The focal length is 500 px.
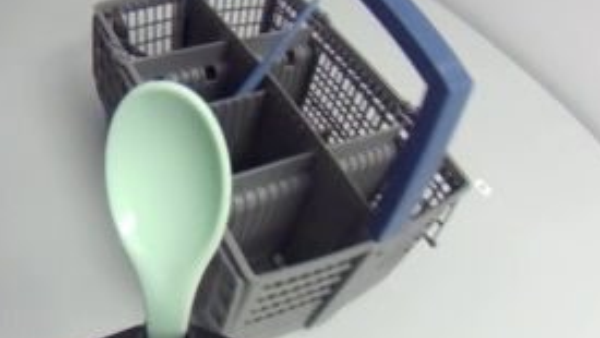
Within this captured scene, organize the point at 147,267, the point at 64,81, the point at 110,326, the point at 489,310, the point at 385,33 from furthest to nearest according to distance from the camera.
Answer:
the point at 385,33, the point at 64,81, the point at 489,310, the point at 110,326, the point at 147,267

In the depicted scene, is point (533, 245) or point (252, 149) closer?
point (252, 149)

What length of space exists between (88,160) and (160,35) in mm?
111

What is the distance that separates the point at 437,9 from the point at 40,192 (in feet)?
1.88

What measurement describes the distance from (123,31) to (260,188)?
0.14 meters

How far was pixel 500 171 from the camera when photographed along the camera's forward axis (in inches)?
18.89

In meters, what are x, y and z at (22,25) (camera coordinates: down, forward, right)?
(-0.157, 0.441, -0.277)

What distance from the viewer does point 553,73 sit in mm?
619

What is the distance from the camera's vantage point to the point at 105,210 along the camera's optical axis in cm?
33.4

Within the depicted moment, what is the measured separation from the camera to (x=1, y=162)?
13.13 inches

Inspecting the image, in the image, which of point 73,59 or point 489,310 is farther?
point 73,59

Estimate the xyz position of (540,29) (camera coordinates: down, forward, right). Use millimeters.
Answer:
(-189, 607, 338)

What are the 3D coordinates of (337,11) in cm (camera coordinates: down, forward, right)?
(-18.9, 58.4, 5.1)

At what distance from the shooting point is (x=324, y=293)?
27.0 centimetres

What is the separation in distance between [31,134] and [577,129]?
2.064 ft

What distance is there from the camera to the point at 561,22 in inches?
22.75

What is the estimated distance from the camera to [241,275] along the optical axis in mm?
211

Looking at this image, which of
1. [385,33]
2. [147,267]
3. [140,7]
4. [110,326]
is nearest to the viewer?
[147,267]

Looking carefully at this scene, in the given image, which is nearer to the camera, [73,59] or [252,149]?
[252,149]

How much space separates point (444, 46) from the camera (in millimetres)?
179

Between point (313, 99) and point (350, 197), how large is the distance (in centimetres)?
14.3

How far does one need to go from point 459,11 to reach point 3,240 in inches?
25.69

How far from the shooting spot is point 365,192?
0.31 metres
